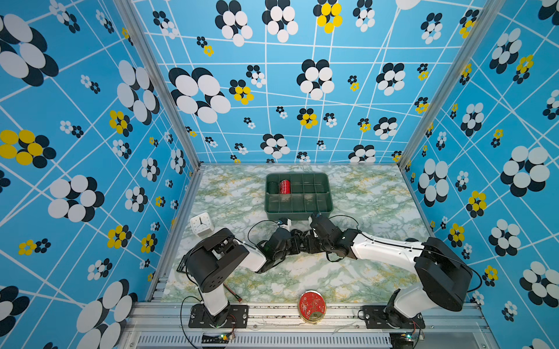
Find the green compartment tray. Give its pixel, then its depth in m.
(284, 193), 1.031 m
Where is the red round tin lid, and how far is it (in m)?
(313, 306), 0.740 m
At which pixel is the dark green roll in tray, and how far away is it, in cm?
(273, 186), 104.9 cm
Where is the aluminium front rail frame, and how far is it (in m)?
(156, 325), 0.740 m
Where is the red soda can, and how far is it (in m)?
(286, 186), 1.049 m
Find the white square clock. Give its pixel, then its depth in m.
(200, 224), 0.957 m
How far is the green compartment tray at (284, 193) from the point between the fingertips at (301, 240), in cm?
23.6
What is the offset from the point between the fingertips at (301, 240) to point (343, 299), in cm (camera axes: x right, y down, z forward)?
14.7, 18.2, -13.2
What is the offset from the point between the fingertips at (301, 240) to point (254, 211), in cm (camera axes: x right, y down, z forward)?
-21.9, -11.2, 10.9
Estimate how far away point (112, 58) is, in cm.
67.0
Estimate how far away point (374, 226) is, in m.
0.981
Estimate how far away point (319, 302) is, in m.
0.747
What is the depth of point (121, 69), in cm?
69.8
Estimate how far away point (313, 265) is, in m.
0.870
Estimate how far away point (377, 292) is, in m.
0.803
